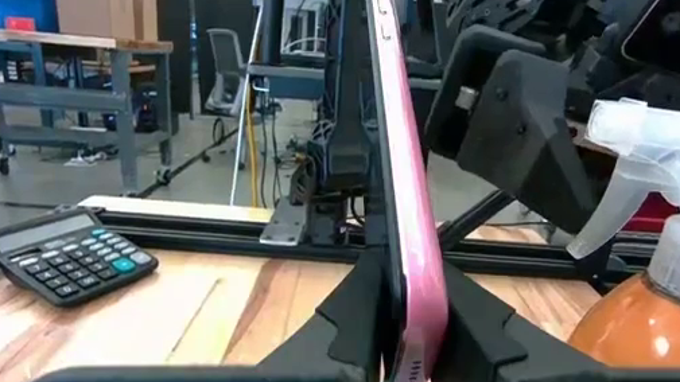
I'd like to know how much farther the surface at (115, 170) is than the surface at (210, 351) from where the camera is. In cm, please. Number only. 352.7
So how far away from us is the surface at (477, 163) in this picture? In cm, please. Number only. 20.1
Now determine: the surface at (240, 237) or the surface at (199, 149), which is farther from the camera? surface at (199, 149)
